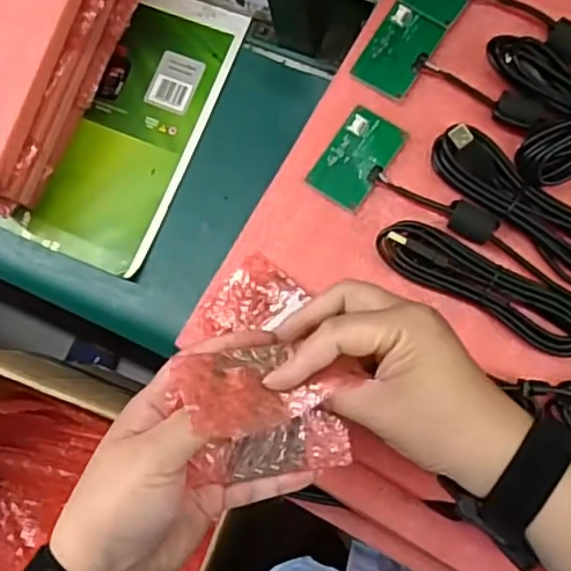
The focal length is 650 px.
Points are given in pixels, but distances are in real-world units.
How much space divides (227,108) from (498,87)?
0.914 ft

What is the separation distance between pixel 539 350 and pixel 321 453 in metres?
0.180

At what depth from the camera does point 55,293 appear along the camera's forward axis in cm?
63.2

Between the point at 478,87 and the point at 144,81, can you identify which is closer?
the point at 478,87

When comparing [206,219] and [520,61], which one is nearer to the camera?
[520,61]

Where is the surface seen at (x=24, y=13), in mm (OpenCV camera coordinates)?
(-219, -228, 560)

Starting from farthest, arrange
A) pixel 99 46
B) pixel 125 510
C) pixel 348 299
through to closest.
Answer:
pixel 99 46, pixel 348 299, pixel 125 510

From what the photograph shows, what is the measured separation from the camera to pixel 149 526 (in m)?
0.306

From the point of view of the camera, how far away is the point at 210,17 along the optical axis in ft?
2.167

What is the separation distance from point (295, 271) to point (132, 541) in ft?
0.752

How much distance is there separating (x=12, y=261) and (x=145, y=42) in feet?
0.838

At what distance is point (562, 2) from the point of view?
0.455m

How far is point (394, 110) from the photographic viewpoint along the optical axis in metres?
0.479

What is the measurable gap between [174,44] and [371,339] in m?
0.459

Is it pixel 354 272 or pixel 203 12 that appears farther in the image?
pixel 203 12

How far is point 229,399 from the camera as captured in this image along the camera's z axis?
33.6 centimetres

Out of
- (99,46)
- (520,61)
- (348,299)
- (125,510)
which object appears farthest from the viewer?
(99,46)

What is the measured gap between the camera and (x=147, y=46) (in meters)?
0.668

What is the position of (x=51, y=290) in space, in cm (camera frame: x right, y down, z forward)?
(-22.5, 0.5, 63.3)

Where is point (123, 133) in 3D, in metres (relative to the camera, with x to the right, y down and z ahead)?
(-0.160, -0.149, 0.652)

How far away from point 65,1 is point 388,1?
271 mm

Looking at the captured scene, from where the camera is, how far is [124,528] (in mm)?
299

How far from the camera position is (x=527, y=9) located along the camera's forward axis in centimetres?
45.9
